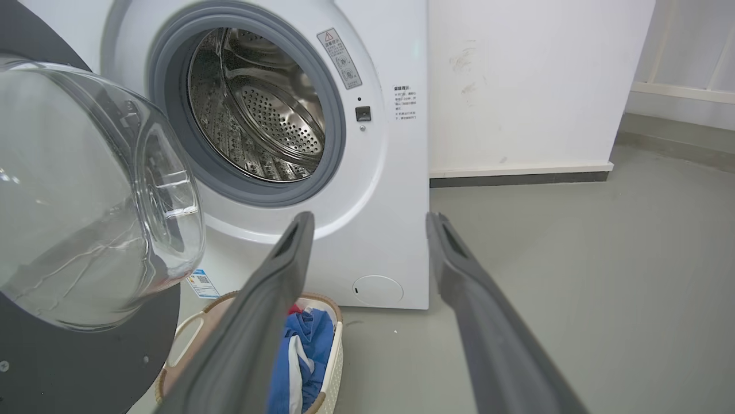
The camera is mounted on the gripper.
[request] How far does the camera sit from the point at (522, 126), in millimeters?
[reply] about 962 mm
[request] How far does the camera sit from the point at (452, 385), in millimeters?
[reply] about 542 mm
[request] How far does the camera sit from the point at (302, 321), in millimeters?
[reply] about 562 mm
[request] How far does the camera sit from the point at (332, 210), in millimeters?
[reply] about 546 mm
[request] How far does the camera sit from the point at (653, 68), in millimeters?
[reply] about 1128 mm
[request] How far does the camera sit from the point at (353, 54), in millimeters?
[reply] about 390 mm
